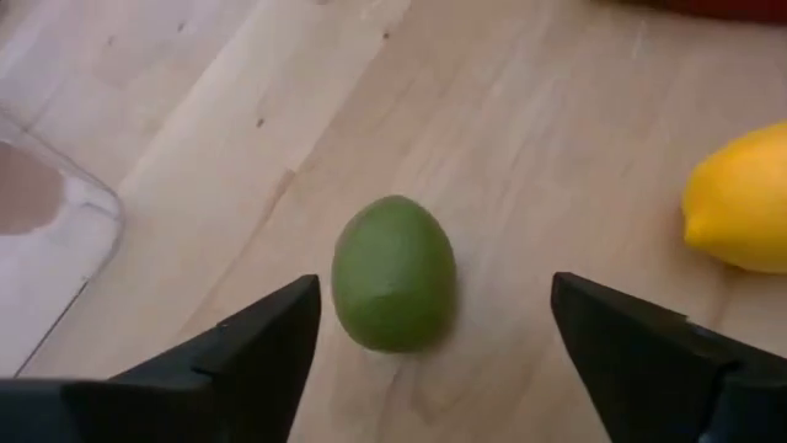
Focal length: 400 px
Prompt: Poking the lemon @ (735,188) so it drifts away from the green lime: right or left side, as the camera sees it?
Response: left

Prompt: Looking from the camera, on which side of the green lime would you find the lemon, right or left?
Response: right

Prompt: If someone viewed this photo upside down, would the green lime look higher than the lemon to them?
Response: yes

